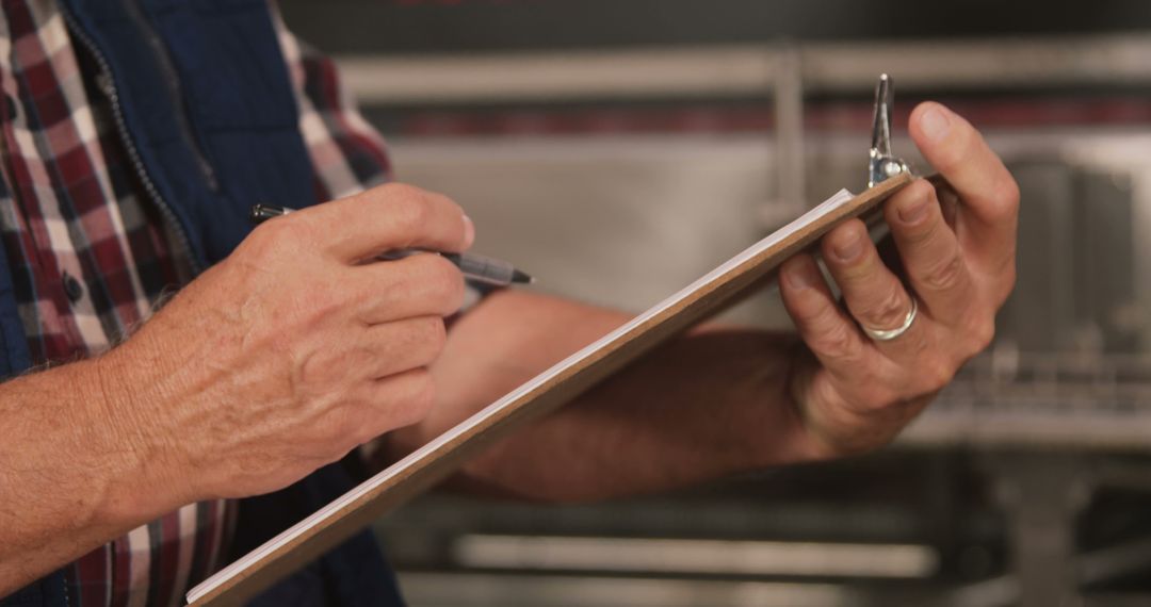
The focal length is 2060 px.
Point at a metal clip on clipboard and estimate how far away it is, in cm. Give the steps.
Location: (882, 138)
Endpoints: (881, 74), (882, 181)
Span in the image = sqrt((882 - 881)^2 + (181 - 74)^2) = 107 px
Actual span: about 4.4 cm
Distance = focal length * actual span / span in the image = 2060 * 4.4 / 107 = 84.7 cm
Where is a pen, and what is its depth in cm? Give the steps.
Location: (460, 260)
Endpoints: (250, 212), (534, 280)
Span in the image = sqrt((534 - 250)^2 + (280 - 212)^2) = 292 px
Actual span: about 12.8 cm
Distance = focal length * actual span / span in the image = 2060 * 12.8 / 292 = 90.3 cm
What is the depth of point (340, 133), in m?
1.141
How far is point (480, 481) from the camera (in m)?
1.131
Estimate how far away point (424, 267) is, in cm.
83.5
